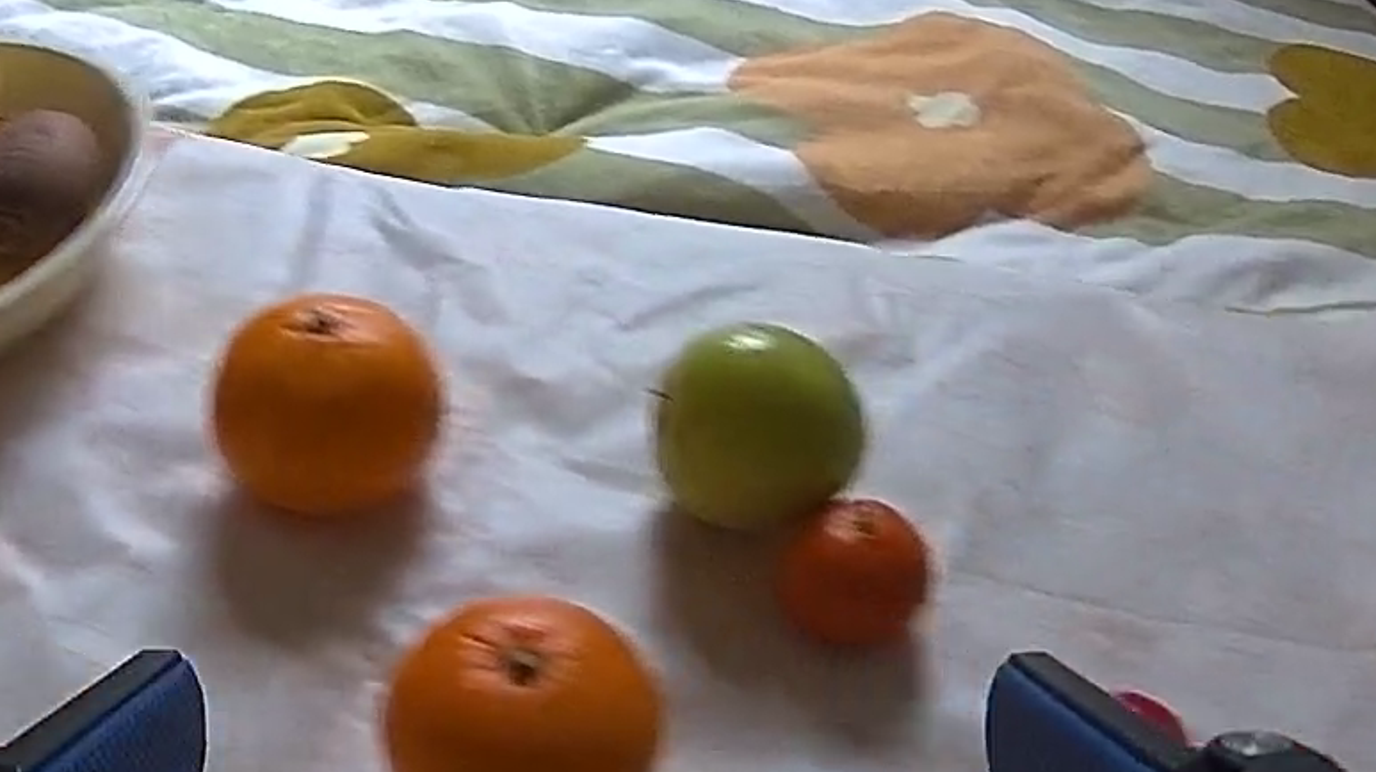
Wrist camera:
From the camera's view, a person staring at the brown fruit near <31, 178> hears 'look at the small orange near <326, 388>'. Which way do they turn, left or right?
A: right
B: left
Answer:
A
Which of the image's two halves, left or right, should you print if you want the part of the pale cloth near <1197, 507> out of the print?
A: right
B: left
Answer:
B
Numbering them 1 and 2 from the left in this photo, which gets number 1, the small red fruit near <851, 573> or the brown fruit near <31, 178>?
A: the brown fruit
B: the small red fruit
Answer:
A
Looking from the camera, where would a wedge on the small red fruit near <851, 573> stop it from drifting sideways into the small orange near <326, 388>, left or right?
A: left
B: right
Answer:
A
